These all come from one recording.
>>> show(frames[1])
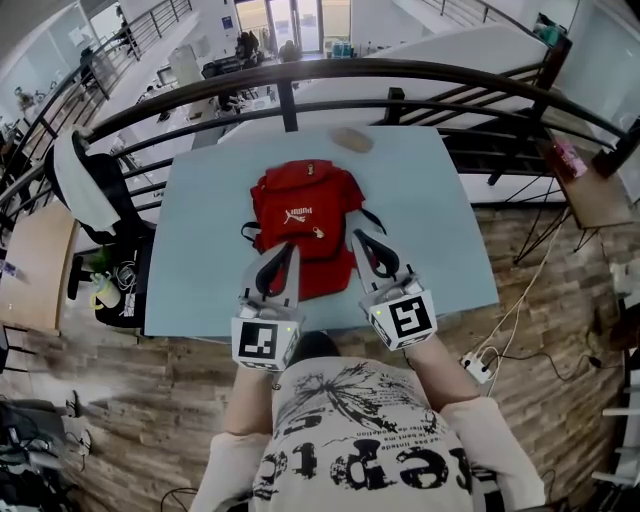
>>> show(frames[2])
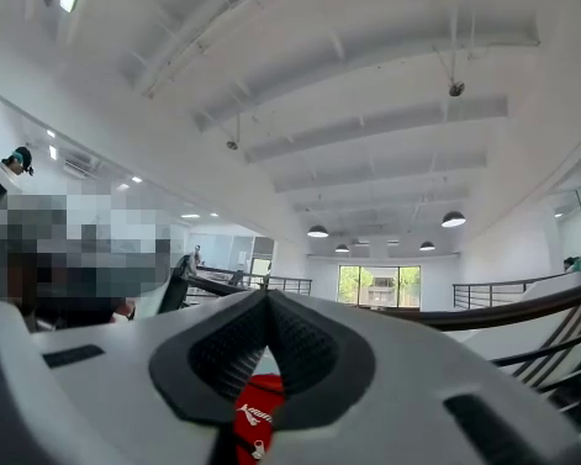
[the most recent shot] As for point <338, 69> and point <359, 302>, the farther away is point <359, 302>.
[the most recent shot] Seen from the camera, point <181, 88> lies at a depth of 2.14 metres.
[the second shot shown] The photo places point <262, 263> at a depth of 6.33 metres.
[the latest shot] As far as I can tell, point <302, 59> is 1.79 metres from the camera.
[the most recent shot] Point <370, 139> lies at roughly 3.26 metres from the camera.
